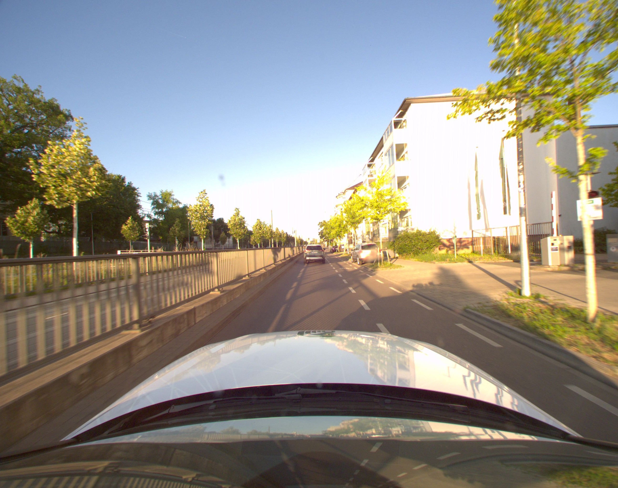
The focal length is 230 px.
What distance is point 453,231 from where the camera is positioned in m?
20.0

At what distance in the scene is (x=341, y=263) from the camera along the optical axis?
64.2 feet

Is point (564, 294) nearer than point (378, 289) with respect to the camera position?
Yes

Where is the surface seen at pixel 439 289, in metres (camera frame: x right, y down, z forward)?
(3.97, 1.46, 7.30)

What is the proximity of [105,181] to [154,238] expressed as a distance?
81799mm

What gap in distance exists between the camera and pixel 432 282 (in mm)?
8514

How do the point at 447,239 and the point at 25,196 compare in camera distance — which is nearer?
the point at 447,239

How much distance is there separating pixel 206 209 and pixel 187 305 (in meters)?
16.4

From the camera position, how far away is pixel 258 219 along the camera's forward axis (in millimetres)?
39536

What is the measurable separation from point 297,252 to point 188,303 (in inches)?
959

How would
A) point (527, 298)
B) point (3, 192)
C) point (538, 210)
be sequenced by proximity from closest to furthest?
point (527, 298), point (538, 210), point (3, 192)

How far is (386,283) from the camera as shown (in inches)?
368

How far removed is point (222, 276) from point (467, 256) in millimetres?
17220

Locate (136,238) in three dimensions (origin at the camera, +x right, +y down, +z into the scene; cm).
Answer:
(-2261, -55, 2962)

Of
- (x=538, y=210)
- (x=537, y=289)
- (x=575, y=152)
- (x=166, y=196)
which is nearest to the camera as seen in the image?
(x=575, y=152)

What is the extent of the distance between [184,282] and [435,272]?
10.1m

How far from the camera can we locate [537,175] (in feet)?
65.4

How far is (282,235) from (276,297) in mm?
62225

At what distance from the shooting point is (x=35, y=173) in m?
8.62

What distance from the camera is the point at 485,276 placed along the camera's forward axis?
859 cm

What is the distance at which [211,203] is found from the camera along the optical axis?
1986cm

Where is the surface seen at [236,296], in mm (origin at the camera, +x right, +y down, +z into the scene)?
(-2080, 1424, 6238)

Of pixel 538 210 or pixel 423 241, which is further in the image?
pixel 538 210
